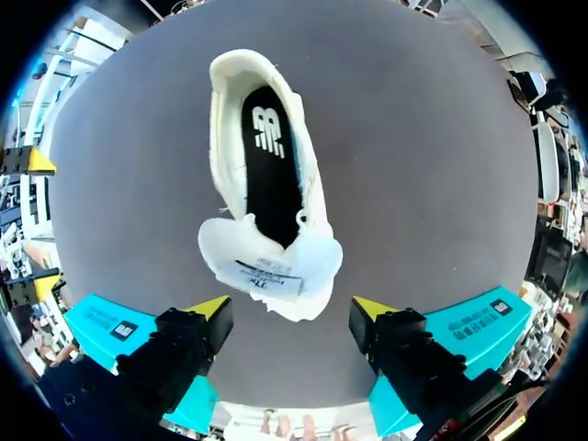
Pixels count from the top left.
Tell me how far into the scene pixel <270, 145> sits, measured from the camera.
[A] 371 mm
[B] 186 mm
B
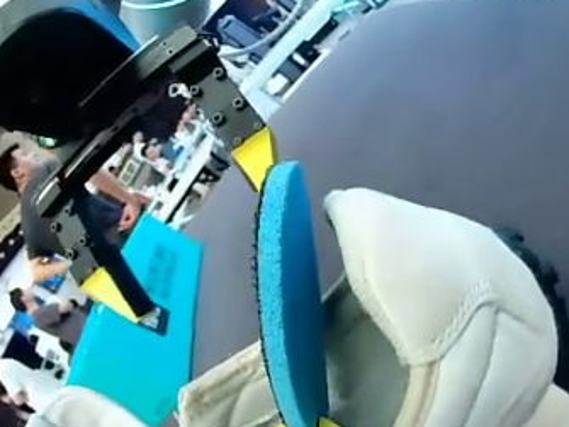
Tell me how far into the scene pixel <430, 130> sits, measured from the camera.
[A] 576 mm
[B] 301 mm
B
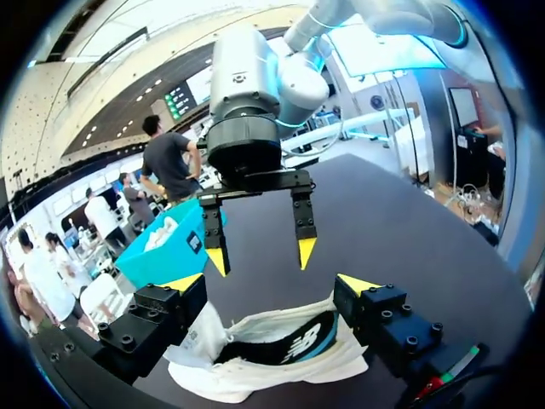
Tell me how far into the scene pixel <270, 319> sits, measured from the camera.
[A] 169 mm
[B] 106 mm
A
